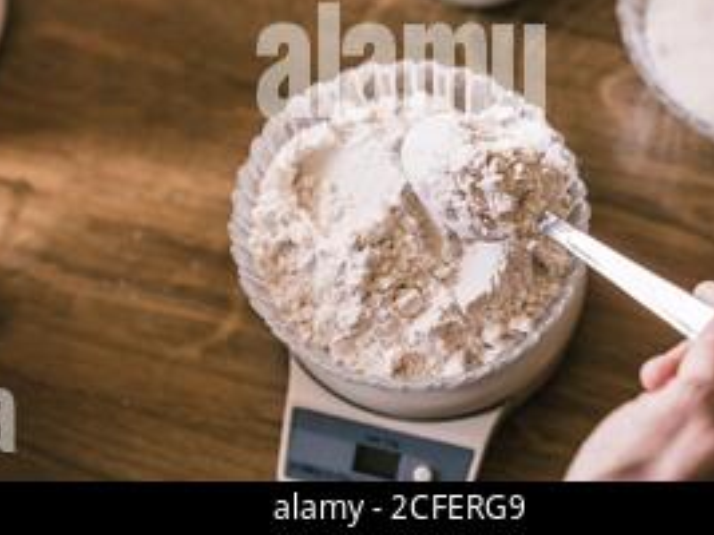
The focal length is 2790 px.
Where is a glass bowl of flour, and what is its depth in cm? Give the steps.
Position in the image: (399, 252)
Edges: (284, 108), (522, 391)
Size in pixels = sqrt((522 - 284)**2 + (391 - 108)**2) = 370 px
Real size ~ 14.5 cm
Depth = focal length * real size / size in pixels = 2790 * 14.5 / 370 = 109.3 cm
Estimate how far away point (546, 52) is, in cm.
120.6
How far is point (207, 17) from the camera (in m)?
1.220
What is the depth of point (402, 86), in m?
1.165
